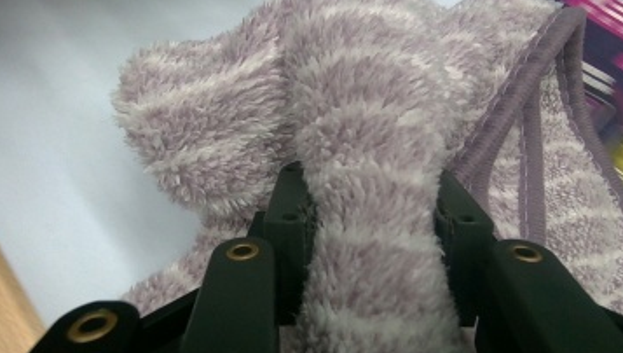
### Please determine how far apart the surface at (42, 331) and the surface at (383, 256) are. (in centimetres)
I get 10.2 cm.

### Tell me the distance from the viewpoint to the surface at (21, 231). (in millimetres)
Close to 122 mm.

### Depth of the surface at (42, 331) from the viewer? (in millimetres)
The camera is 108 mm from the surface at (42, 331).

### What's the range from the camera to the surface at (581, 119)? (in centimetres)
Depth: 12.7 cm.

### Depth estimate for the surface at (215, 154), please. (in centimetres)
Approximately 8.2 cm.

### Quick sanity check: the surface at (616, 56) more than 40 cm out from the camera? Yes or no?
no

